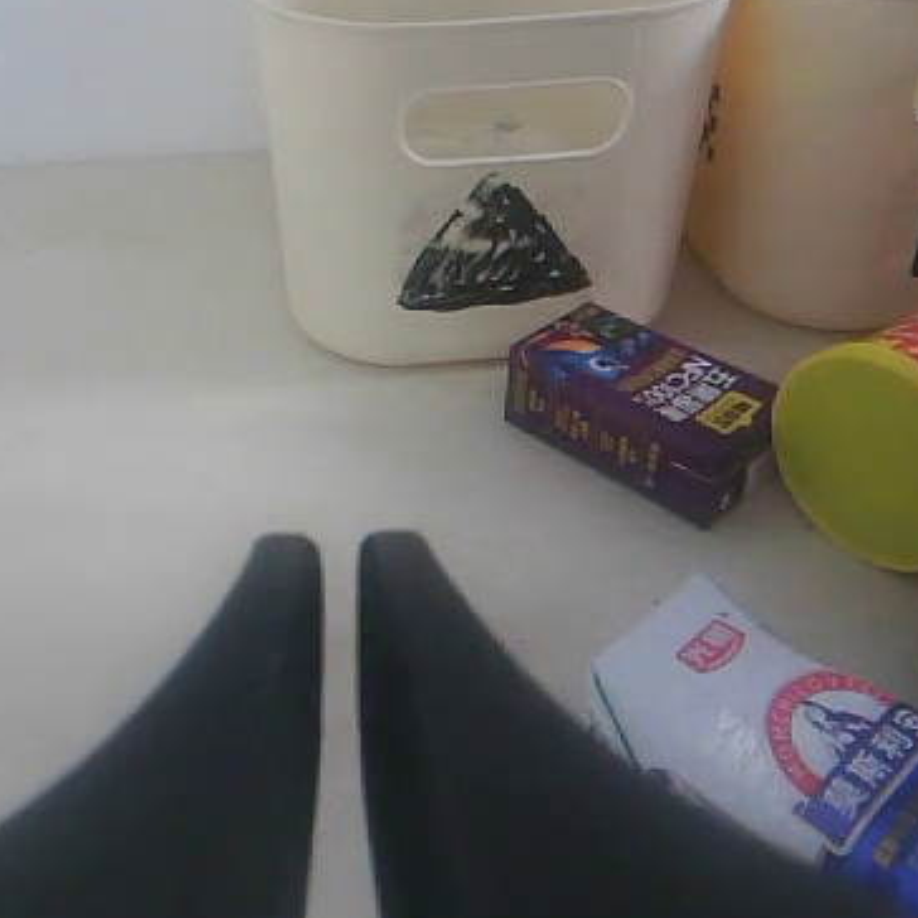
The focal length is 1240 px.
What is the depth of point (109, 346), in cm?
50.6
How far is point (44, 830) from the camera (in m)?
0.066
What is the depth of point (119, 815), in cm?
6.8
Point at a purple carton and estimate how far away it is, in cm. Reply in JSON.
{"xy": [646, 409], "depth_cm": 40.1}
